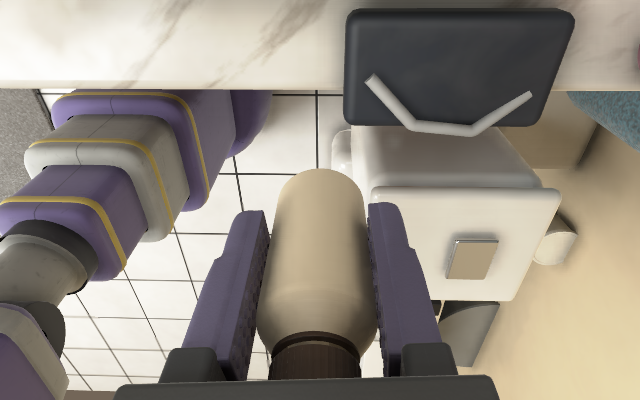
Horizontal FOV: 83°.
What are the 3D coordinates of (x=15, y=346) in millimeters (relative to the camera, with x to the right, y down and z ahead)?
(-291, 140, 348)

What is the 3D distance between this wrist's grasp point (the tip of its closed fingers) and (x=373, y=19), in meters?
0.136

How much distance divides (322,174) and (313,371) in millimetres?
74

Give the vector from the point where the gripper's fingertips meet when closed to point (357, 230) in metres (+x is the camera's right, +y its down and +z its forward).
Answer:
(0.013, 0.002, -0.009)

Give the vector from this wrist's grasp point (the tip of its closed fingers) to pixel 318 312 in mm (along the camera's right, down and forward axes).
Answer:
(0, 20, -37)

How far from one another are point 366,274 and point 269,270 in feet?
0.096

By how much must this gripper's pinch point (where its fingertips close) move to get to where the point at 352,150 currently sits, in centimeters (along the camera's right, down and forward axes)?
(8.0, -12.9, 75.6)

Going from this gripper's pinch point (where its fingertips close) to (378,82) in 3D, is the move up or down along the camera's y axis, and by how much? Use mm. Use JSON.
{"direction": "up", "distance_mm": 79}

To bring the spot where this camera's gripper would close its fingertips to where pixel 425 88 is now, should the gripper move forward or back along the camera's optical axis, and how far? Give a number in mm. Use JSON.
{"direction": "forward", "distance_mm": 95}

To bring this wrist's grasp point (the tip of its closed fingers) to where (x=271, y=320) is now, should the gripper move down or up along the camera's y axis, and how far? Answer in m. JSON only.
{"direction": "down", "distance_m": 0.024}

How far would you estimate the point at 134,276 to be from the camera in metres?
1.705

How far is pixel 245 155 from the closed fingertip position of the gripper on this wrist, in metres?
1.209

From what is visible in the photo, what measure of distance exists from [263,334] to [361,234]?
0.045 meters

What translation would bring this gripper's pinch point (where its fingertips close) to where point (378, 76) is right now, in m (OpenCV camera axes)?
(0.036, -0.084, 0.091)

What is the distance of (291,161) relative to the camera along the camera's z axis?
4.289ft

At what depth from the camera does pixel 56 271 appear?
18.48 inches

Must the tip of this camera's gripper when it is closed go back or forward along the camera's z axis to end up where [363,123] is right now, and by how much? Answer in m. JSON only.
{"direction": "forward", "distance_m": 0.111}

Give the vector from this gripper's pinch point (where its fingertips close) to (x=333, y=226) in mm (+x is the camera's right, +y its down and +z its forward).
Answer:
(5, 0, -15)

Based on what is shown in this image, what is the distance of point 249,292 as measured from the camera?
10.0 centimetres

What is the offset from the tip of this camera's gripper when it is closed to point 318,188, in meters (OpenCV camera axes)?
(0.000, -0.013, 0.001)
